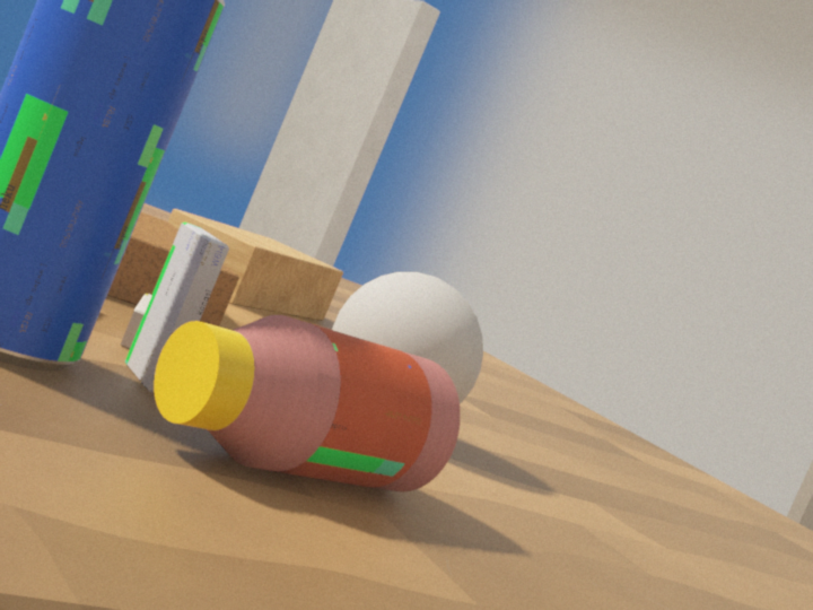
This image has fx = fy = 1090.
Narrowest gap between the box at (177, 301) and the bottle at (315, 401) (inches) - 1.2 in
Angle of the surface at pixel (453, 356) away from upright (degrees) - 14 degrees
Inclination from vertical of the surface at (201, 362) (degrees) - 0 degrees
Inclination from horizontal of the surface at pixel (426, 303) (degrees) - 48 degrees
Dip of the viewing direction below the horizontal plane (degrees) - 4 degrees
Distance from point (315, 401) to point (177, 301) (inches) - 3.3 in
